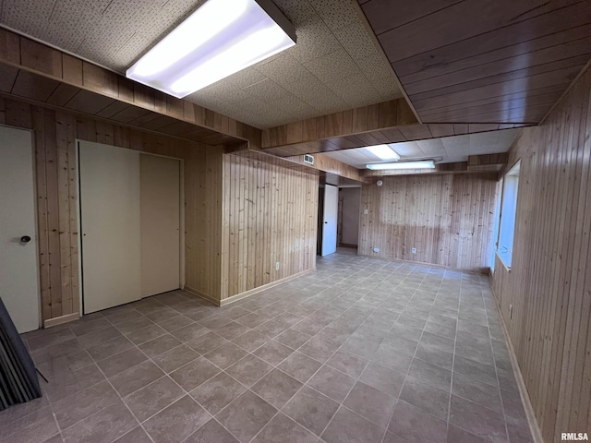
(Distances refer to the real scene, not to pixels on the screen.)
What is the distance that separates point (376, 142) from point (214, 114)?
179 centimetres

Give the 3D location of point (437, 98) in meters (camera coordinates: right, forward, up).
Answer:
(0.89, 1.50, 0.78)

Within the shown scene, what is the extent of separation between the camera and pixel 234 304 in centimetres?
340

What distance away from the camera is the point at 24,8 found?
4.04 ft

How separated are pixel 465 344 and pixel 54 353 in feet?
13.1

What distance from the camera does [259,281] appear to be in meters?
3.96

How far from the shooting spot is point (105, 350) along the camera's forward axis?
2.24 metres

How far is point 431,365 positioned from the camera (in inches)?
84.6

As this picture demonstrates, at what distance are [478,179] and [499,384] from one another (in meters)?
4.76

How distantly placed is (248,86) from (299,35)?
73cm

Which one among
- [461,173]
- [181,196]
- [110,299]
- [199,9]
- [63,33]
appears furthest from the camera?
[461,173]

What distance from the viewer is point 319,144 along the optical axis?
281 centimetres

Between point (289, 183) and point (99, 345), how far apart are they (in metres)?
3.40

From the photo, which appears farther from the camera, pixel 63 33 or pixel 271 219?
pixel 271 219

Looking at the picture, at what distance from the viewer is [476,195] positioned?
5.37 m

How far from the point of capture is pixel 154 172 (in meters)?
3.54

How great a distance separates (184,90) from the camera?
1.94 meters

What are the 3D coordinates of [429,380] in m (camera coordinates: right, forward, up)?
(1.10, 1.96, -1.31)

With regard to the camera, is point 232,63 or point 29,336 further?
point 29,336

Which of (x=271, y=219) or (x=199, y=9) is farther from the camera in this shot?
(x=271, y=219)

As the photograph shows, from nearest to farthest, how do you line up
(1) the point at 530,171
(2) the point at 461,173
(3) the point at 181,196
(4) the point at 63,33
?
(4) the point at 63,33
(1) the point at 530,171
(3) the point at 181,196
(2) the point at 461,173

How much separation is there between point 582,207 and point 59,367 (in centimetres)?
371

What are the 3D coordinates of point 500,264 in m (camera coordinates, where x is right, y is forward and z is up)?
(2.99, 3.46, -0.62)
